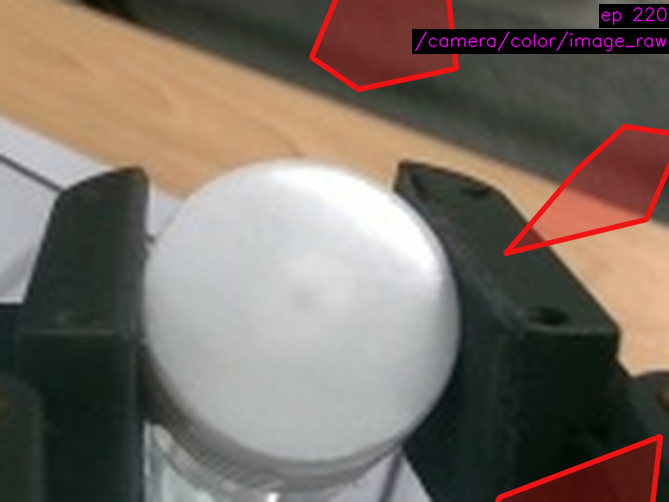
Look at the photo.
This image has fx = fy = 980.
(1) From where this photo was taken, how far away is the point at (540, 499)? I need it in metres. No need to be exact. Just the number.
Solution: 0.08
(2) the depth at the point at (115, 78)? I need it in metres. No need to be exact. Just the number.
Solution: 0.41
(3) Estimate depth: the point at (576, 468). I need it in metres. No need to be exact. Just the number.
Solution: 0.08
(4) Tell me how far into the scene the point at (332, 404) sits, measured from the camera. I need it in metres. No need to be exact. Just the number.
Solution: 0.08
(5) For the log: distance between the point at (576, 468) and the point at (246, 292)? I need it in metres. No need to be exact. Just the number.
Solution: 0.03
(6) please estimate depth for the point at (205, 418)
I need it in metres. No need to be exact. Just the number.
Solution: 0.08
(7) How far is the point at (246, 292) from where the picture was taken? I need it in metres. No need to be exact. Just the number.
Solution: 0.08
